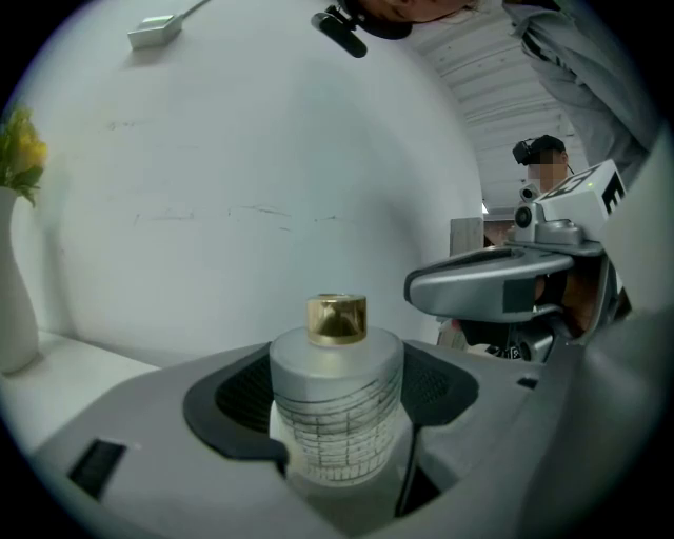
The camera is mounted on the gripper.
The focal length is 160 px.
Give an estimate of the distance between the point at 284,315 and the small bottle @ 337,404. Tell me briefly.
Best guess: 0.177 m.
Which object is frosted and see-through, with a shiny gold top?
It is a bottle with a gold cap, held between the gripper's jaws.
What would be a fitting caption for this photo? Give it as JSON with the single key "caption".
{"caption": "A gripper holds a gold-capped bottle near a white wall, with yellow flowers in a vase to the left"}
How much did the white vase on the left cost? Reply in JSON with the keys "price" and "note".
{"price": null, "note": "The photo can't tell what the vase cost."}
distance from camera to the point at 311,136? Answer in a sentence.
Its depth is about 0.237 m.
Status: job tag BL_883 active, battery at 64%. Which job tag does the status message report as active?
BL_883
